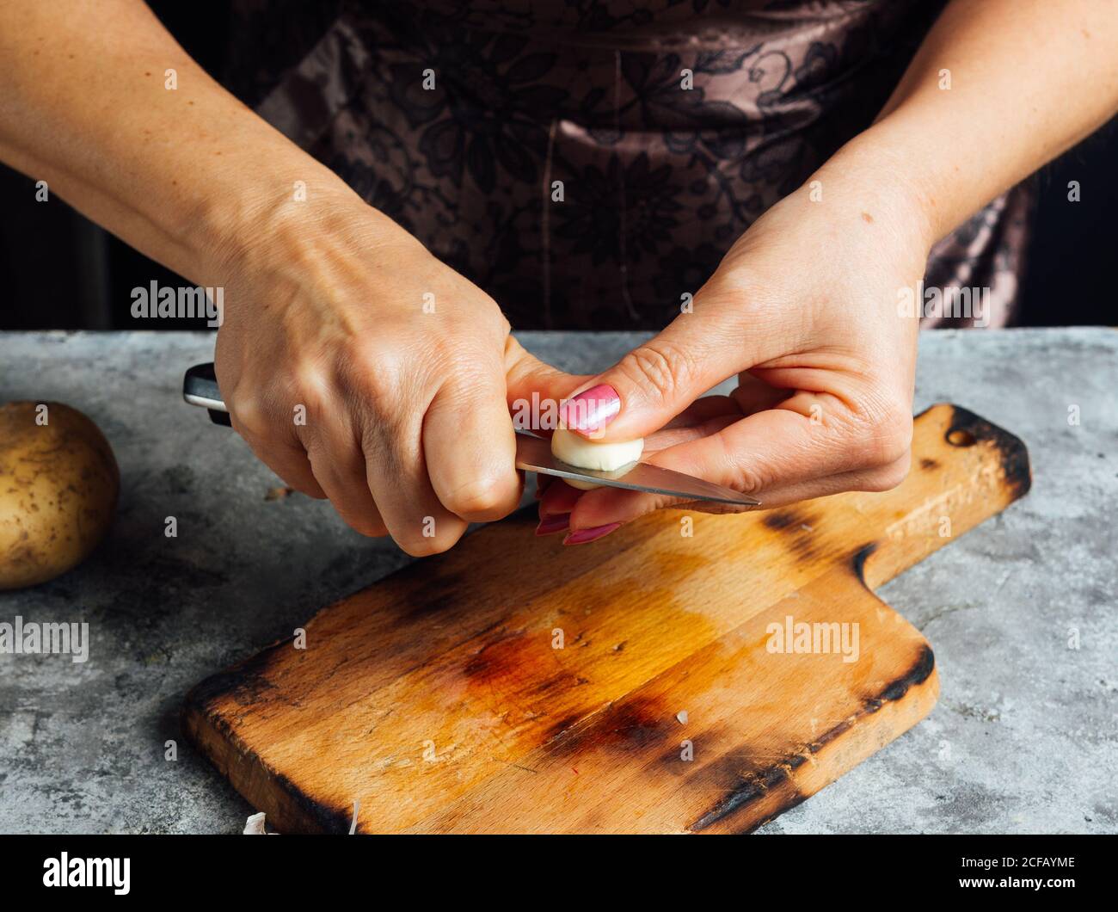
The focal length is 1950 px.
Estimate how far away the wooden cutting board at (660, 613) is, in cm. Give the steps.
Edges: (187, 703), (1028, 490)
Real size ≈ 23.0 cm
Apparent size = √((1028 − 187)² + (703 − 490)²) = 868 px
Depth = focal length × real size / apparent size = 1950 × 23.0 / 868 = 51.7 cm
